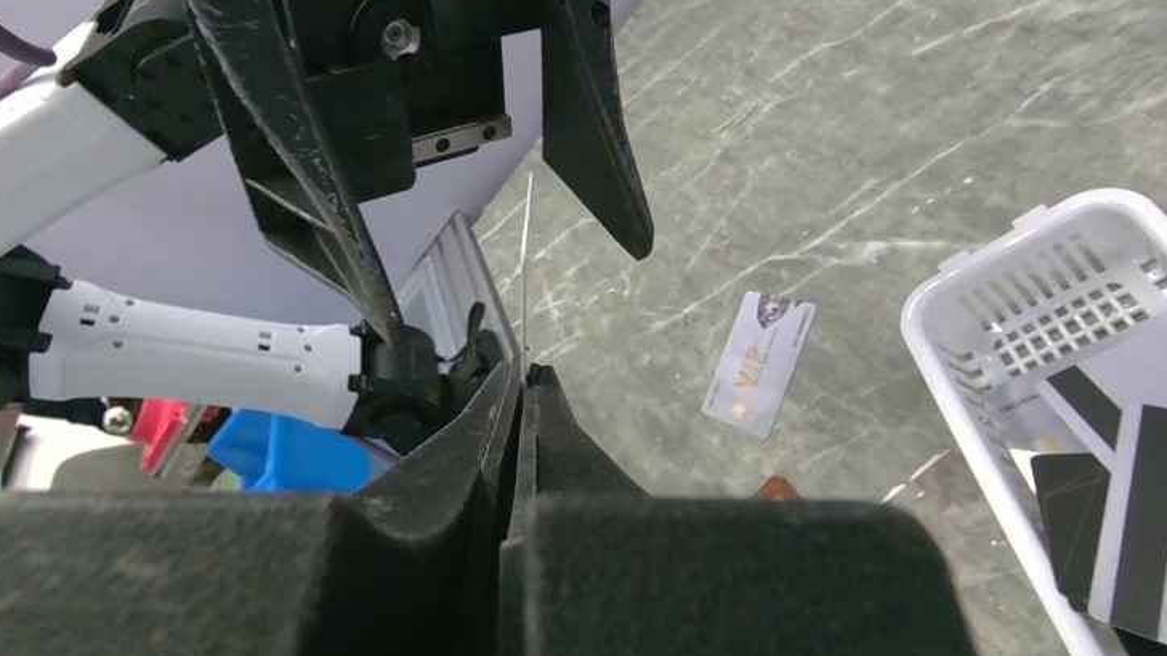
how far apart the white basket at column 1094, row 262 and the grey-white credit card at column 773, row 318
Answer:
I get 16.6 centimeters.
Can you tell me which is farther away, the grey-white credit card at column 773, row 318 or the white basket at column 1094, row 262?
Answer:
I'd go with the grey-white credit card.
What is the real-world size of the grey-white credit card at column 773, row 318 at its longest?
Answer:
It's 8.4 centimeters long.
